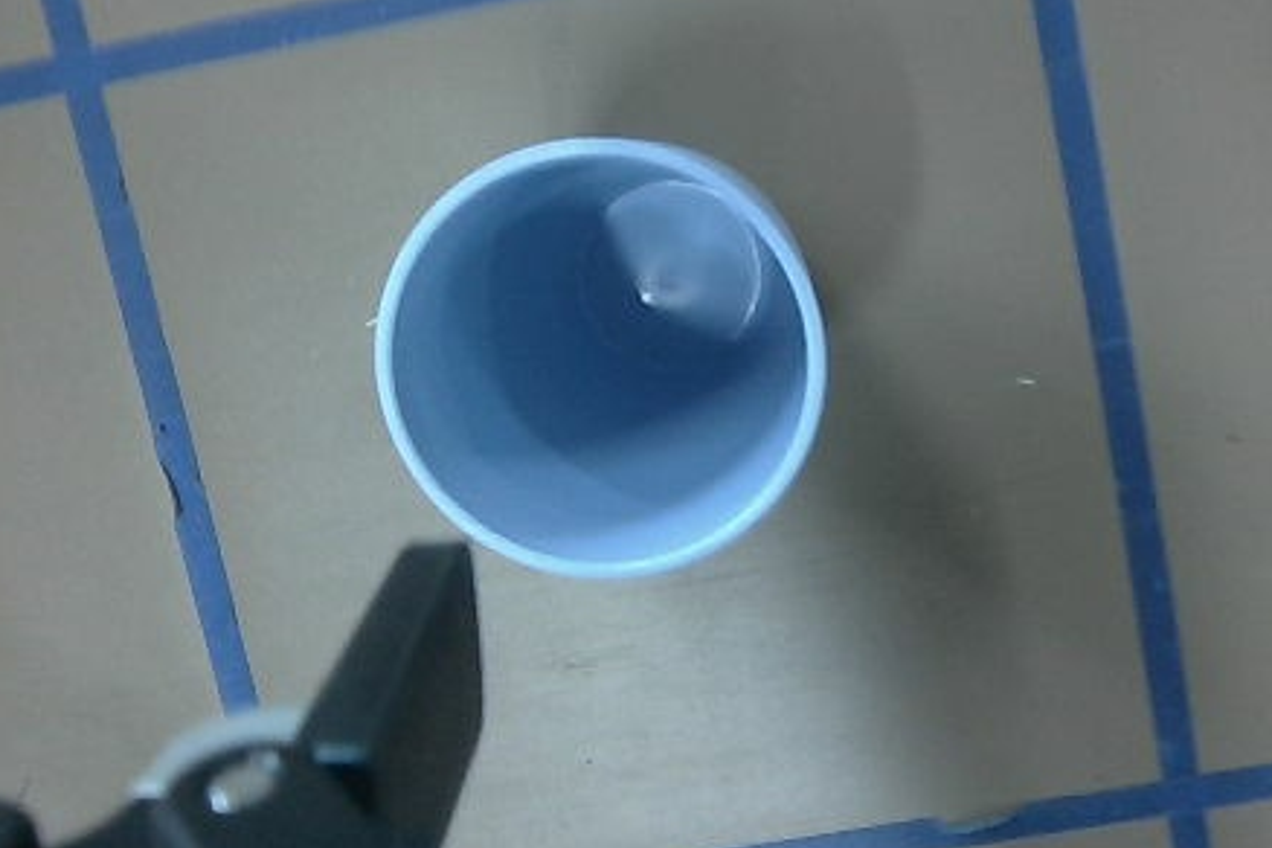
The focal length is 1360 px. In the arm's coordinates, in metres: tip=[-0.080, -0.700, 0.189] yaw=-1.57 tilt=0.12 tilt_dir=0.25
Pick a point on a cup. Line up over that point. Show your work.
Cup: at (602, 332)
Where the gripper would land: (869, 334)
Gap right in the image ≈ -0.067 m
Gap up in the image ≈ 0.001 m
Image right, in the arm's axes = (cos(yaw), sin(yaw)) = (cos(-1.57), sin(-1.57)) = (0.001, -1.000)
Image up, in the arm's axes = (-sin(yaw), cos(yaw)) = (1.000, 0.001)
Move = gap right * image right + gap up * image up = -0.067 * (0.001, -1.000) + 0.001 * (1.000, 0.001) = (0.001, 0.067) m
Target = tip + move = (-0.080, -0.700) + (0.001, 0.067) = (-0.079, -0.633) m
Distance to move = sqrt(0.001^2 + 0.067^2) = 0.067 m
Lined up before the move (within 0.02 m)? 0.067 >= 0.02, so no
